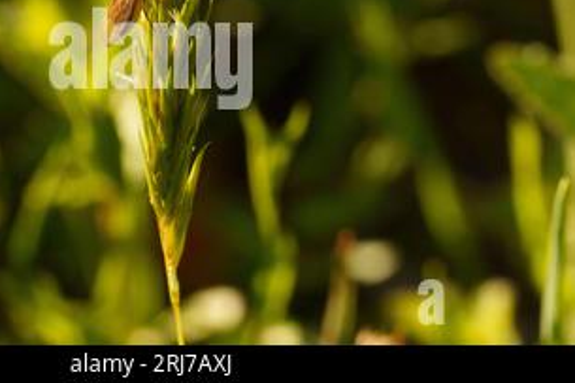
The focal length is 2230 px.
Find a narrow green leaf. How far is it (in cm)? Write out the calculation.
Position in the image: (528, 191)
Opposite edges: (523, 117), (538, 289)
Span in pixels = √((538 - 523)² + (289 - 117)²) = 173 px
Physical span ≈ 1.5 cm
Distance from the camera = focal length · physical span / span in pixels = 2230 · 1.5 / 173 = 19.3 cm
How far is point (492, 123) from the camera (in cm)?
22.4
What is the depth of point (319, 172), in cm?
21.3
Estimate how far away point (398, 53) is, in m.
0.214
